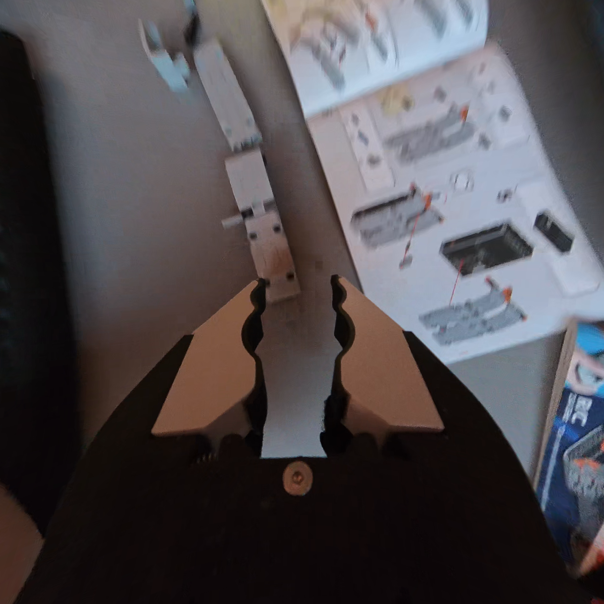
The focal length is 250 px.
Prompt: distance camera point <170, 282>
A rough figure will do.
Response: 18cm

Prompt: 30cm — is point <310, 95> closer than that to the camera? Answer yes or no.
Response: yes

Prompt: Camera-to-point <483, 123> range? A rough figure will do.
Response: 15cm

